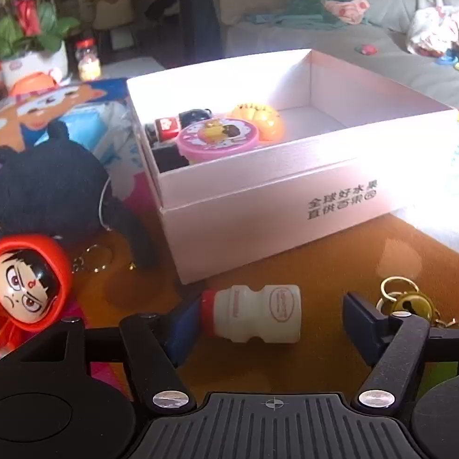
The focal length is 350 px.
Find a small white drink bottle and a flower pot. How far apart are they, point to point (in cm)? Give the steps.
Small white drink bottle: pixel (236, 313), depth ≈ 14.1 cm
Flower pot: pixel (37, 62), depth ≈ 85.0 cm
Difference across the image ≈ 90.5 cm
Depth difference = 85.0 - 14.1 = 70.9 cm
Straight-line distance = √(difference across the image² + depth difference²) = √(90.5² + 70.9²) = 115.0 cm
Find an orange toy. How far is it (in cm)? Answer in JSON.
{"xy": [270, 125], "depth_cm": 29.6}
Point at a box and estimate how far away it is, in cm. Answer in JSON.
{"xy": [366, 144], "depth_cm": 18.2}
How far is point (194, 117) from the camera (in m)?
0.295
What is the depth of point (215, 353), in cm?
14.9
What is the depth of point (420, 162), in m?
0.213
